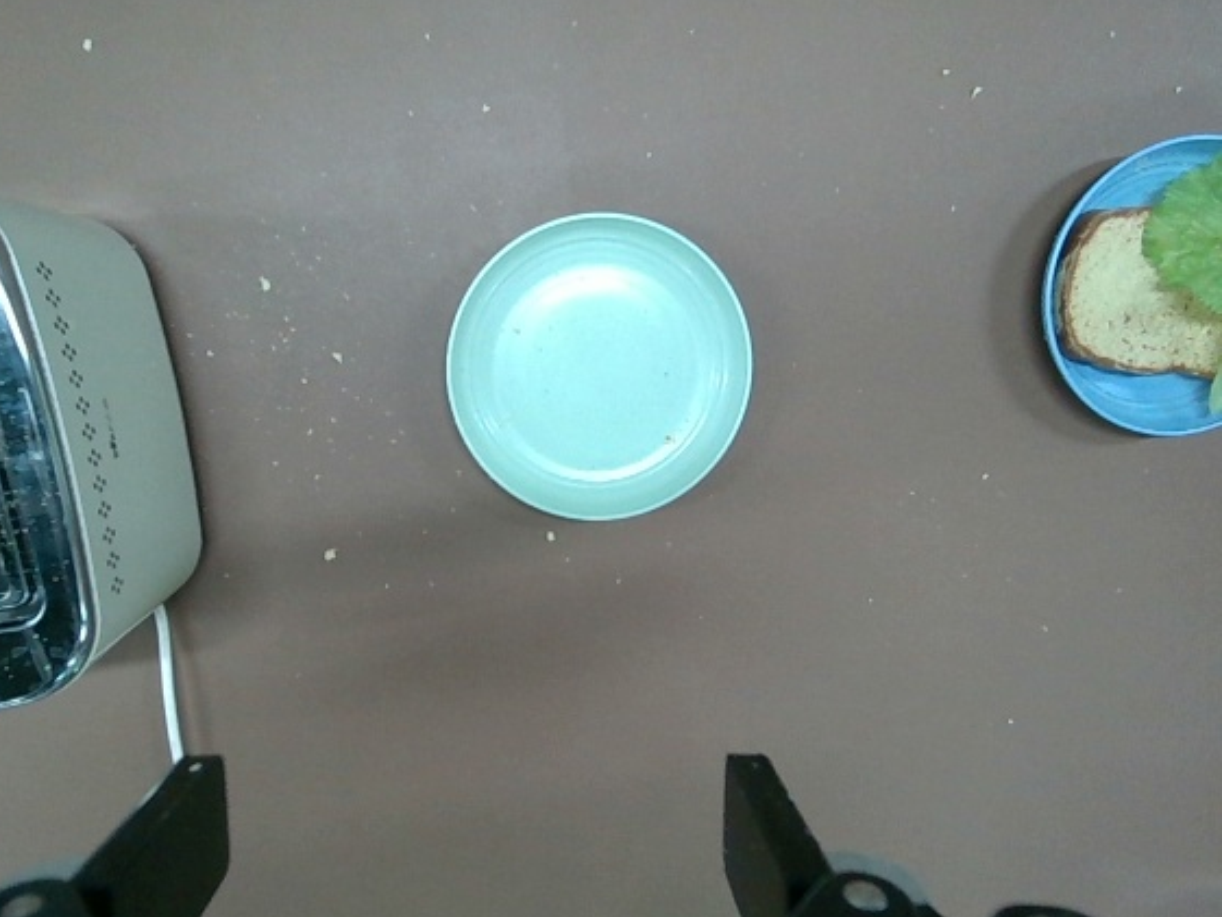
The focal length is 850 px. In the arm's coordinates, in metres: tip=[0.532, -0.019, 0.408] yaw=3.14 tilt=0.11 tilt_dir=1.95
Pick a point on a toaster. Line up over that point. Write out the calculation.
Toaster: pixel (5, 384)
Spot straight below the gripper: (492, 436)
Error right in the picture ≈ -0.214 m
Error up in the picture ≈ 0.058 m
Picture right, in the arm's axes = (cos(yaw), sin(yaw)) = (cos(3.14), sin(3.14)) = (-1.000, 0.002)
Picture up, in the arm's axes = (-sin(yaw), cos(yaw)) = (-0.002, -1.000)
Move = error right × picture right + error up × picture up = -0.214 × (-1.000, 0.002) + 0.058 × (-0.002, -1.000) = (0.214, -0.058) m
Goal = tip + move = (0.532, -0.019) + (0.214, -0.058) = (0.746, -0.077) m
Length of the move = √(0.214² + (-0.058)²) = 0.222 m
Lined up before moving (within 0.02 m)? 0.222 ≥ 0.02, so no
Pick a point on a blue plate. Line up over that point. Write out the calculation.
Blue plate: pixel (600, 347)
Spot straight below the gripper: (492, 436)
Error right in the picture ≈ 0.073 m
Error up in the picture ≈ 0.056 m
Picture right, in the arm's axes = (cos(yaw), sin(yaw)) = (cos(3.14), sin(3.14)) = (-1.000, 0.002)
Picture up, in the arm's axes = (-sin(yaw), cos(yaw)) = (-0.002, -1.000)
Move = error right × picture right + error up × picture up = 0.073 × (-1.000, 0.002) + 0.056 × (-0.002, -1.000) = (-0.073, -0.056) m
Goal = tip + move = (0.532, -0.019) + (-0.073, -0.056) = (0.459, -0.075) m
Length of the move = √((-0.073)² + (-0.056)²) = 0.092 m
Lined up before moving (within 0.02 m)? 0.092 ≥ 0.02, so no
